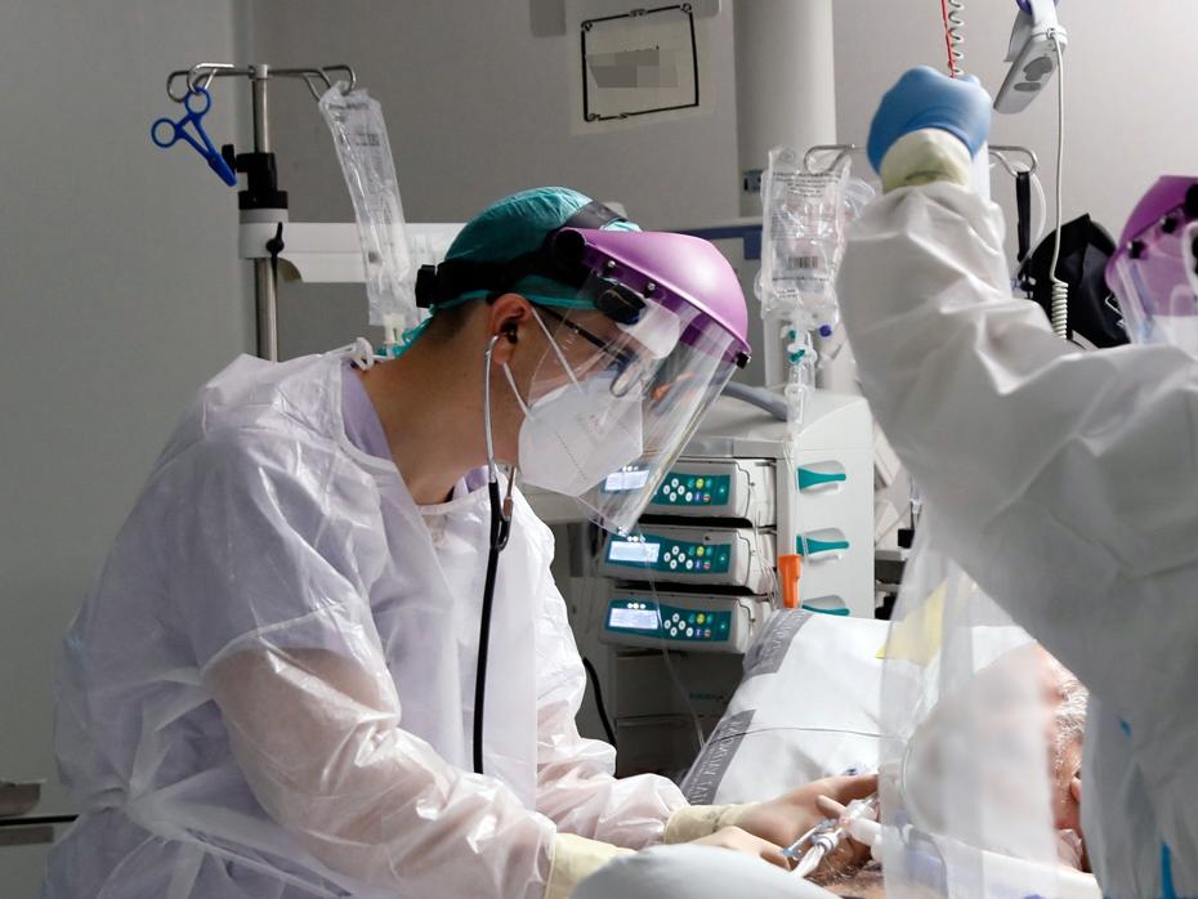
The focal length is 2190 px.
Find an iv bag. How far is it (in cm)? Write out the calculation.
Location: (374, 208)
Opposite edges: (338, 85), (396, 343)
Size in pixels = sqrt((396 - 338)**2 + (343 - 85)**2) = 264 px
Physical size ~ 32.1 cm
Depth = focal length * physical size / size in pixels = 2190 * 32.1 / 264 = 266.3 cm
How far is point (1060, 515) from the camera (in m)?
1.559
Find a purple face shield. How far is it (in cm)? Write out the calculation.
Location: (648, 348)
Opposite edges: (626, 531), (655, 232)
Size in pixels = sqrt((655 - 626)**2 + (531 - 232)**2) = 300 px
Physical size ~ 28.0 cm
Depth = focal length * physical size / size in pixels = 2190 * 28.0 / 300 = 204.4 cm
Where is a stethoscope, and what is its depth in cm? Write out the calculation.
Location: (491, 568)
Opposite edges: (481, 770), (500, 336)
Size in pixels = sqrt((500 - 481)**2 + (770 - 336)**2) = 434 px
Physical size ~ 41.0 cm
Depth = focal length * physical size / size in pixels = 2190 * 41.0 / 434 = 206.9 cm
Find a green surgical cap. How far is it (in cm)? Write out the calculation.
Location: (513, 241)
Opposite edges: (394, 350), (588, 196)
Size in pixels = sqrt((588 - 394)**2 + (350 - 196)**2) = 248 px
Physical size ~ 22.8 cm
Depth = focal length * physical size / size in pixels = 2190 * 22.8 / 248 = 201.3 cm
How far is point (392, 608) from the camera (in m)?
2.001
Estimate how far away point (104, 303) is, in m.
2.815
